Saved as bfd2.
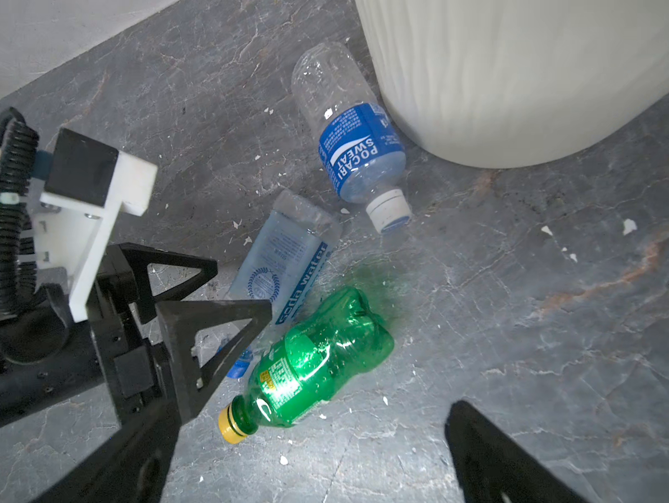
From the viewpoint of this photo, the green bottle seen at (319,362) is 20.5 centimetres away.
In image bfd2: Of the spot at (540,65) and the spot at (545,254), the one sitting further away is the spot at (545,254).
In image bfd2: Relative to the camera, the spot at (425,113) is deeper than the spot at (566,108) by 4.4 centimetres.
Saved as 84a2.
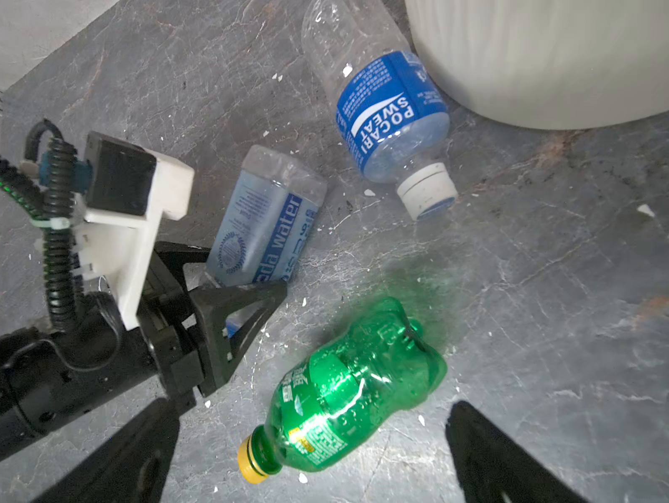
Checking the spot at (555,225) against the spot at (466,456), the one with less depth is the spot at (466,456).
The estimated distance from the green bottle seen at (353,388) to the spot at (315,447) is 4.2 centimetres.
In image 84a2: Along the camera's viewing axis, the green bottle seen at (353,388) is 16.6 centimetres out.
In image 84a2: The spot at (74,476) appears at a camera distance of 5.2 centimetres.
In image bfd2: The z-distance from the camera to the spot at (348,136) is 21.7 centimetres.
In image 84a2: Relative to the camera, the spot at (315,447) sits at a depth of 16.8 centimetres.
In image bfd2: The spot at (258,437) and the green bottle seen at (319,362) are 12.8 centimetres apart.
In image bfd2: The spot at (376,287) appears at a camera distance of 25.8 centimetres.
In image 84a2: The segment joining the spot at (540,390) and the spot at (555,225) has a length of 9.6 centimetres.
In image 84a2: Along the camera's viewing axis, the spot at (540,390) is 18.4 centimetres out.
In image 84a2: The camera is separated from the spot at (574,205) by 18.7 centimetres.
